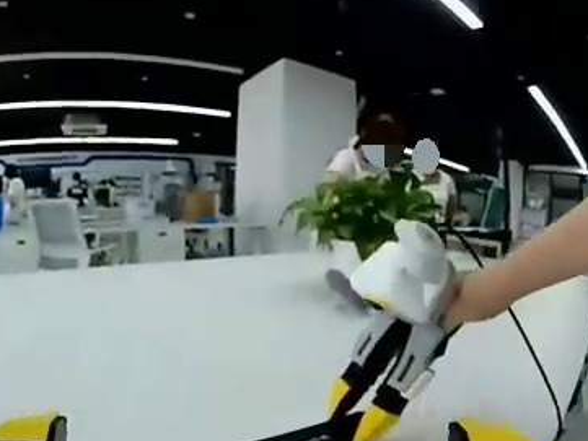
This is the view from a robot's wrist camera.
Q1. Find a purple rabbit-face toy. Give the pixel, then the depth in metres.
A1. not in the image

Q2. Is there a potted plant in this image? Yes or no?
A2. yes

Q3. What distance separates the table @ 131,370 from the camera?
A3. roughly 0.384 m

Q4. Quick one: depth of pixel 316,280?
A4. roughly 0.950 m

